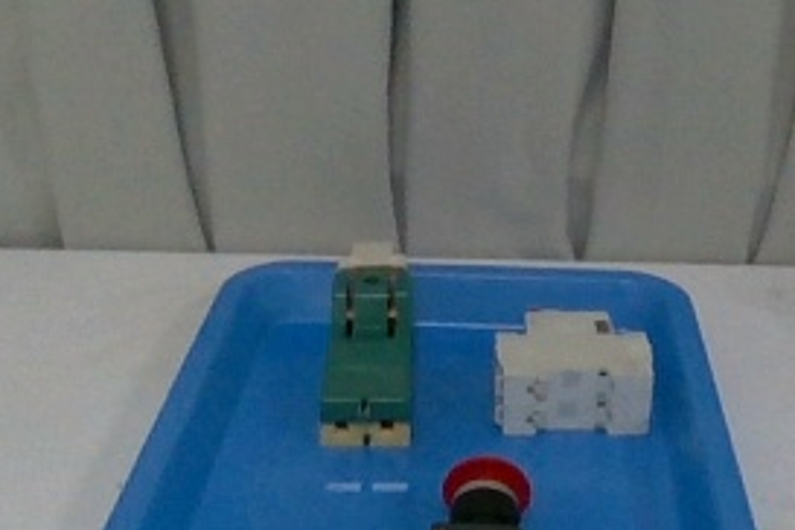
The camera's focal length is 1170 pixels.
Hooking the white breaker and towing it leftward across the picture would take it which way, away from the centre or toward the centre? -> toward the centre
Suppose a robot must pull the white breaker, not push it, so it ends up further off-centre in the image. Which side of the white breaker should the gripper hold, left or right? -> right
